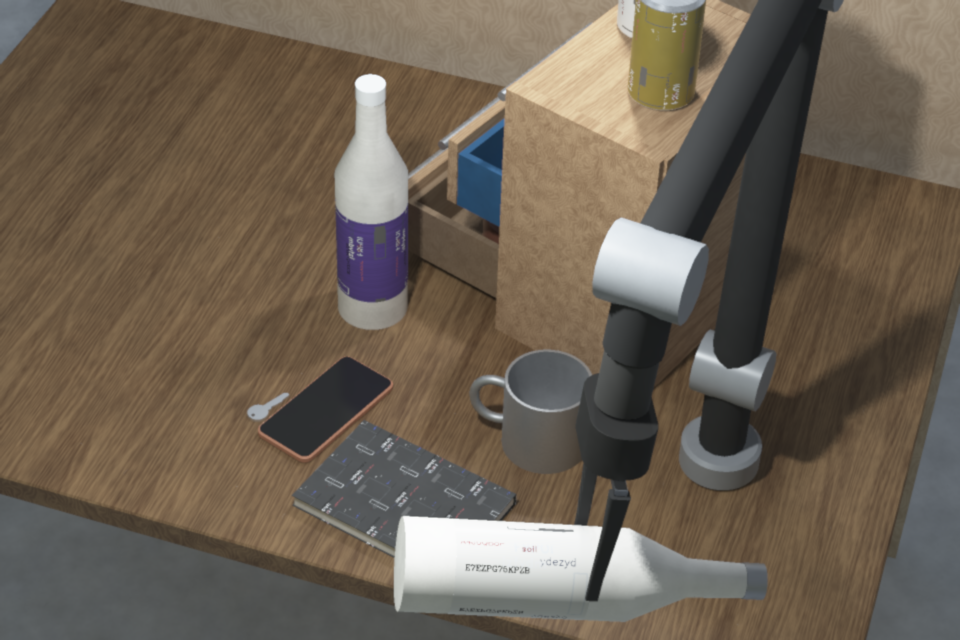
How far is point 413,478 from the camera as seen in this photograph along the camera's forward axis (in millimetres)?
2066

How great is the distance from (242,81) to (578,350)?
0.640 meters

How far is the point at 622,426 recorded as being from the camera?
1.570 meters

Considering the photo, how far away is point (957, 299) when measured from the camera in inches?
102.87

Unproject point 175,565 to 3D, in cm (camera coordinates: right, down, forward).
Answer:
(-42.6, 34.4, 290.7)

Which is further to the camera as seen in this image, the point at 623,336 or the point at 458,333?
the point at 458,333

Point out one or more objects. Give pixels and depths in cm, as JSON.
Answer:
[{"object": "mug", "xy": [533, 427], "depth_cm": 205.4}, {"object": "bottle", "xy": [550, 571], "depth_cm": 164.6}]

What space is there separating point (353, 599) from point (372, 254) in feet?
2.749

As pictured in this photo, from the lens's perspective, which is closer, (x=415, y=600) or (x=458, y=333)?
(x=415, y=600)

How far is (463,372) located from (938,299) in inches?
21.37

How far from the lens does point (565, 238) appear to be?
209.7cm

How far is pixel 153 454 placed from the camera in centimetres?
210.1

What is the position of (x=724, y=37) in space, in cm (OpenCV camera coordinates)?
(24.8, -28.7, 210.5)

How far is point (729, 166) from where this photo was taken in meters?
1.578

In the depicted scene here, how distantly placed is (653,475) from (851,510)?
0.656ft

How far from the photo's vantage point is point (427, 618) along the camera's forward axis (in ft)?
9.352

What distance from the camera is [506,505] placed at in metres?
2.043

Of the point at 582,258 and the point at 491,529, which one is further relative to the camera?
the point at 582,258
